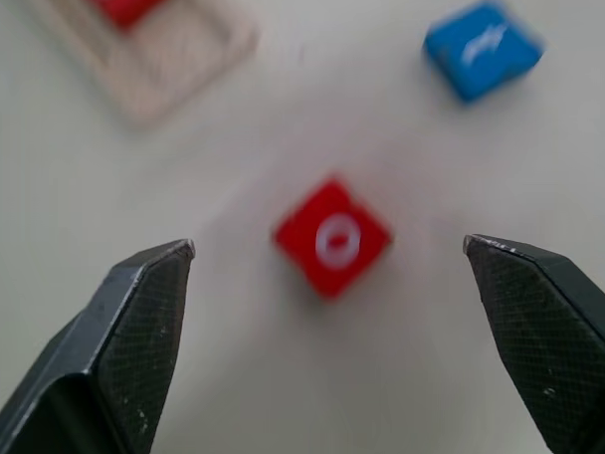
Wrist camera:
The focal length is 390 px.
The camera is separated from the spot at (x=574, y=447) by 0.06 m.
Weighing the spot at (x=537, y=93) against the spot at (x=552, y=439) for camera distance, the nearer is the spot at (x=552, y=439).
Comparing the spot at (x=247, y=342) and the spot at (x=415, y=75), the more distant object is the spot at (x=415, y=75).
